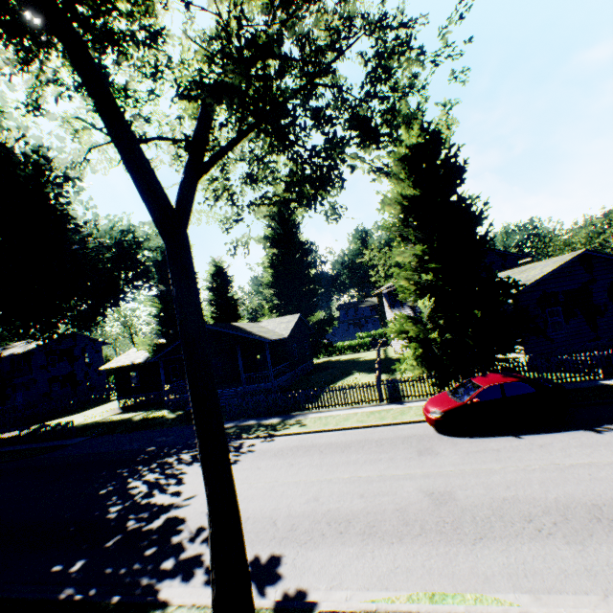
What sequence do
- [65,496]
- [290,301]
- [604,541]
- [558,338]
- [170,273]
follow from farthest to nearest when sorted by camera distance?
[290,301] → [558,338] → [65,496] → [604,541] → [170,273]

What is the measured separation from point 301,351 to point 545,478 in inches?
1076

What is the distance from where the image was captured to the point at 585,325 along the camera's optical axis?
18.9 m

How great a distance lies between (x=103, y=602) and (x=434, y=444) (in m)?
9.71

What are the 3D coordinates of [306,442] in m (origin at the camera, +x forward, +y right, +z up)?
(13.16, 0.02, -5.82)

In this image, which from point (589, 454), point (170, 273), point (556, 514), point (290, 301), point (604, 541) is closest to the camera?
point (170, 273)

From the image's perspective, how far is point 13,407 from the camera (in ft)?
126

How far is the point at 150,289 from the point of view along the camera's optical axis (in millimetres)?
32406

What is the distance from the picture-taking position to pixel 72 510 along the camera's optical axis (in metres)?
10.5

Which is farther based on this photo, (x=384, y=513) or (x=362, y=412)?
(x=362, y=412)

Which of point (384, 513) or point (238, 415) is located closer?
point (384, 513)

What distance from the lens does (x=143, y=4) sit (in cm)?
673

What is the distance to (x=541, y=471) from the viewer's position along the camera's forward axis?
26.3 feet

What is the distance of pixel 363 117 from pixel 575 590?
852 centimetres

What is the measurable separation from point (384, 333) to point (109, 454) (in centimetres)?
5123

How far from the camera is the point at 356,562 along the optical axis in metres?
6.07

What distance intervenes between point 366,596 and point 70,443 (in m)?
22.2

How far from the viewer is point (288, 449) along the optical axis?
497 inches

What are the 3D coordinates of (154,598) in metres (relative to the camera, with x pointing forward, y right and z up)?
(5.91, -2.93, -5.63)

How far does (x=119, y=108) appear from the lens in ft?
15.4

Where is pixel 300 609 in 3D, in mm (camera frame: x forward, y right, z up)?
(5129, -104, -5073)

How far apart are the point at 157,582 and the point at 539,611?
6970 millimetres
